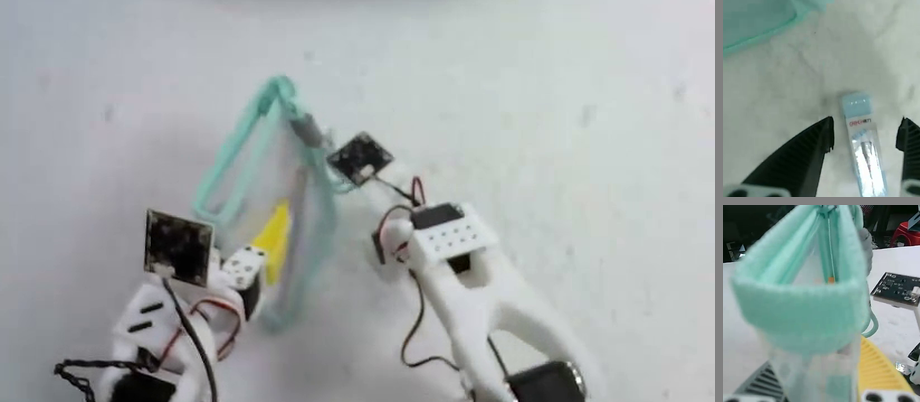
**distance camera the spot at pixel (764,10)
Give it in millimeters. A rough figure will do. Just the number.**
137

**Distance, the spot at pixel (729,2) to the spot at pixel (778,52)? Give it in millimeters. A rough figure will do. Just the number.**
39

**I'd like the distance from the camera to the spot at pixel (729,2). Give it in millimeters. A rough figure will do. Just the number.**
137

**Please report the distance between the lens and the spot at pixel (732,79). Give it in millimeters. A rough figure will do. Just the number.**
147

